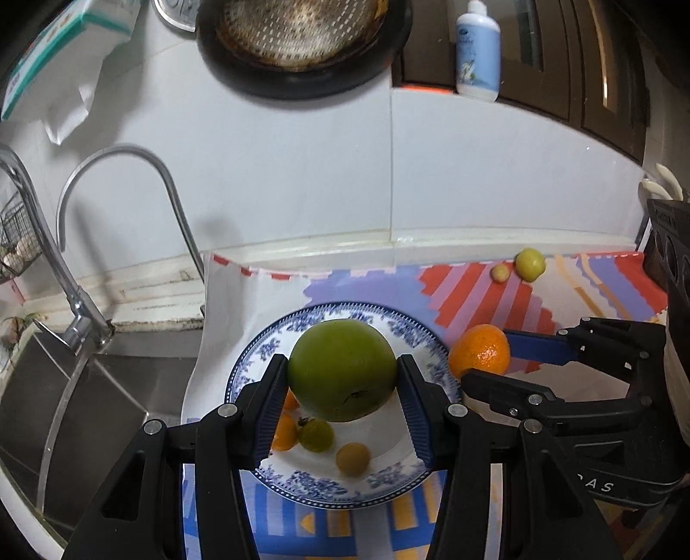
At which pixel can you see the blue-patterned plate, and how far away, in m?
(345, 489), 0.155 m

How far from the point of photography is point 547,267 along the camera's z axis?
0.350 m

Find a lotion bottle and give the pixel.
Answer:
[478,51]

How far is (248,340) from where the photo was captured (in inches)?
11.40

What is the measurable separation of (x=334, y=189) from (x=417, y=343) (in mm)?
201

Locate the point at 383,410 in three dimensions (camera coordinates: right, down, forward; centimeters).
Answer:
(3.6, 10.2, 21.2)

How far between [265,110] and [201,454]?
30.5cm

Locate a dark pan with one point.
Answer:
[301,38]

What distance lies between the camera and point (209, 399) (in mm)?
228

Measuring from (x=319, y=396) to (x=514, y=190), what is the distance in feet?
1.254

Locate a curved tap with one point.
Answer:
(129, 149)

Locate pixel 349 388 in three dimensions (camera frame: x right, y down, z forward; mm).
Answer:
(3, 37, 97)

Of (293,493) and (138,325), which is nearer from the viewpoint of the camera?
(293,493)

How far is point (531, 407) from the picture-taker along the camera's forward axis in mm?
83

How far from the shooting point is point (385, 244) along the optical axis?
0.349m

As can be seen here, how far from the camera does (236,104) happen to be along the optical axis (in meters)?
0.222

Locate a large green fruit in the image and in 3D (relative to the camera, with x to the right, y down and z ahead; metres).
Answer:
(342, 369), at (0.000, 0.029, 0.097)

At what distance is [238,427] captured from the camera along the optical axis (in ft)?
0.227

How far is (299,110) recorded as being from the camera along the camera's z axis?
0.237 metres

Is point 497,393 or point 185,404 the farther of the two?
point 185,404

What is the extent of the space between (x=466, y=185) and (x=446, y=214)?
5.1 cm

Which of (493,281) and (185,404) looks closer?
(185,404)

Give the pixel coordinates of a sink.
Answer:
(64,387)
